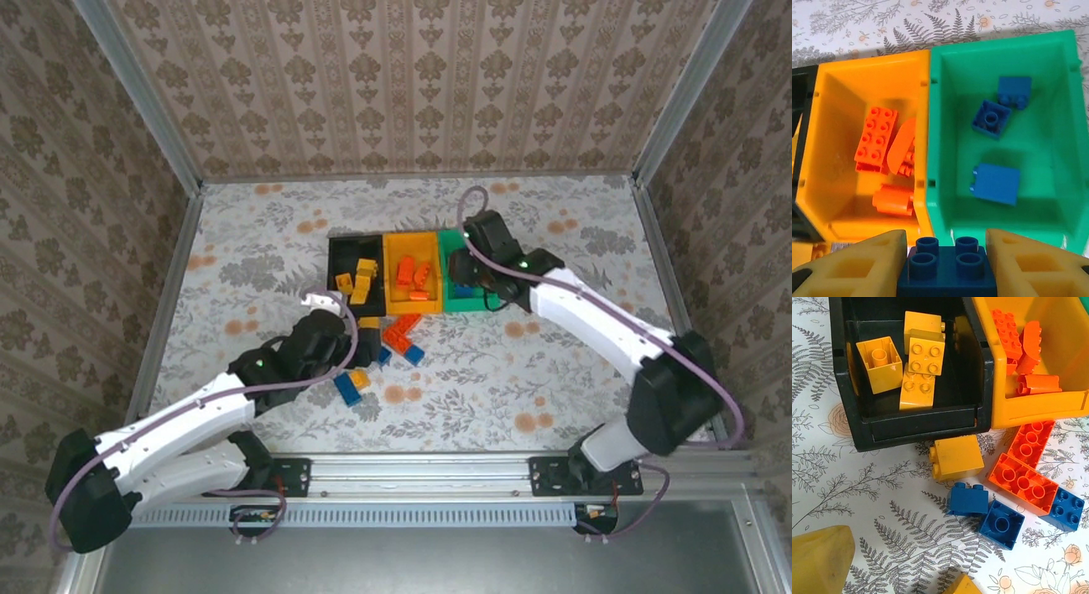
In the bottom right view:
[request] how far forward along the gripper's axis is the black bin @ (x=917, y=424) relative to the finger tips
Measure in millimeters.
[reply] 121 mm
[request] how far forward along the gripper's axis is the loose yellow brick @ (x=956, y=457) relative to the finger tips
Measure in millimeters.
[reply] 116 mm
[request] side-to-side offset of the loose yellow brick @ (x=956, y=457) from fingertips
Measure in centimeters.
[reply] left 1.3 cm
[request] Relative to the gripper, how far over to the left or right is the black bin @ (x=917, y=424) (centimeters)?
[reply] left 4.5 cm
